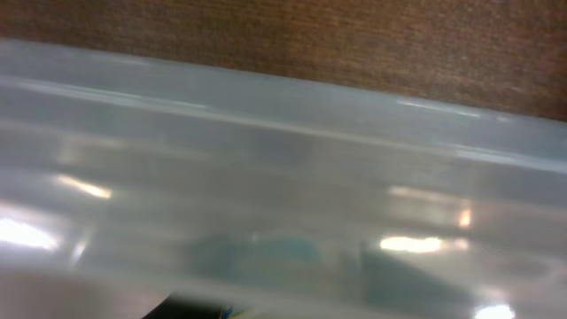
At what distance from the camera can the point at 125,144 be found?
14.4cm

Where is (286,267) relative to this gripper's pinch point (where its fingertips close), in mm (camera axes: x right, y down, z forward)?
(3, 23, 58)

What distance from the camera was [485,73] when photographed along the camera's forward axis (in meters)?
0.102

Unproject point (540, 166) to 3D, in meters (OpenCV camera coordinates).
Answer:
(0.108, 0.003, 0.119)

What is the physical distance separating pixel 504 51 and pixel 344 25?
0.056 metres

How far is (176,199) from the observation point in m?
0.154

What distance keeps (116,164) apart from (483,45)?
6.68 inches

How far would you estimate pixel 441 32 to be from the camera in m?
0.098

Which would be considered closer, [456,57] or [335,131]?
[456,57]

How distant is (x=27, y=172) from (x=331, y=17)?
0.177 metres

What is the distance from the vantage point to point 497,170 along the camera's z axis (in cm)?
12.2

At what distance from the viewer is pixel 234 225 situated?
0.506 feet

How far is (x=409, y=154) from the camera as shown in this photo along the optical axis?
12.8 cm

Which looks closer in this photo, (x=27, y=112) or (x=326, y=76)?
(x=326, y=76)

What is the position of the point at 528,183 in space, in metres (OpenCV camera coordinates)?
(0.106, 0.011, 0.121)

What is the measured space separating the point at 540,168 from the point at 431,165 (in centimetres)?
4.2

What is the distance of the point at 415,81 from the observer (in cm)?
10.5

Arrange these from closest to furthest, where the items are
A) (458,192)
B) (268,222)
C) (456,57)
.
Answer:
(456,57), (458,192), (268,222)

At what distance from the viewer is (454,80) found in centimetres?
10.4

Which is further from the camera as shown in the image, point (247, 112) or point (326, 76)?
point (247, 112)

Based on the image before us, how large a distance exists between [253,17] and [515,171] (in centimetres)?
12.4

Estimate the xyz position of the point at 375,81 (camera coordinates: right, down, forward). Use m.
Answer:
(0.035, -0.028, 0.107)

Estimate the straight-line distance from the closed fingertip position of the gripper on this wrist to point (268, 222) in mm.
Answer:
55

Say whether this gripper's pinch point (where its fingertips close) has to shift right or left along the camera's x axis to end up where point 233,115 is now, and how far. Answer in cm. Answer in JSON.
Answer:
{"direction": "left", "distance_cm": 2.2}

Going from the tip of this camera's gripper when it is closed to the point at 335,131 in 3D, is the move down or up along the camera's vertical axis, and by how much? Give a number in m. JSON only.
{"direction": "up", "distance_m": 0.047}

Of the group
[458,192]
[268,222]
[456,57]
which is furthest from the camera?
[268,222]

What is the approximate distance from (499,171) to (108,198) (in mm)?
196
